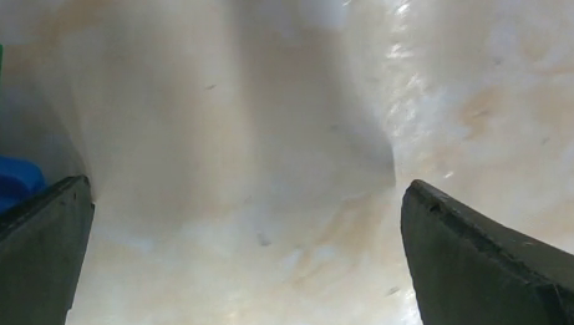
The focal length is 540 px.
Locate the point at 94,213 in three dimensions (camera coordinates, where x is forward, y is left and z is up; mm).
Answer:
(153, 56, -15)

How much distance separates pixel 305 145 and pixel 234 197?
0.084ft

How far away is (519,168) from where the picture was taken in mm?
166

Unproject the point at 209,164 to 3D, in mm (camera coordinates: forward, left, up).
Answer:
(152, 22, -1)

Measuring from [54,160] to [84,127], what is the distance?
0.043ft

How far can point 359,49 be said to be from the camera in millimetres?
144

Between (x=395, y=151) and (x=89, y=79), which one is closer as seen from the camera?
(x=89, y=79)

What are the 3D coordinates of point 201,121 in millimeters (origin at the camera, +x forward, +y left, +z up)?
(146, 24, 11)

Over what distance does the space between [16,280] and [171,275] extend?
6.8 centimetres

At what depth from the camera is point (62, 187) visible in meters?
0.132

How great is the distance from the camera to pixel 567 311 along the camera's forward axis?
0.077 meters

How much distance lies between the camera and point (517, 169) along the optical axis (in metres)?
0.166

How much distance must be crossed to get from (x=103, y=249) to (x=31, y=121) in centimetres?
4.4

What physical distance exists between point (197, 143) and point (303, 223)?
4.1cm

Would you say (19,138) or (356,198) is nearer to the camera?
(19,138)

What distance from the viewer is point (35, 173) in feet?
0.454

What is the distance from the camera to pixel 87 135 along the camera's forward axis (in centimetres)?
14.3

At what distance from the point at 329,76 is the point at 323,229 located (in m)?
0.048

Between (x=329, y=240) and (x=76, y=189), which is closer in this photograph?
(x=76, y=189)

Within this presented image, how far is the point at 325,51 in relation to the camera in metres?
0.143

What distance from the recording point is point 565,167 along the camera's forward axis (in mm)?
168
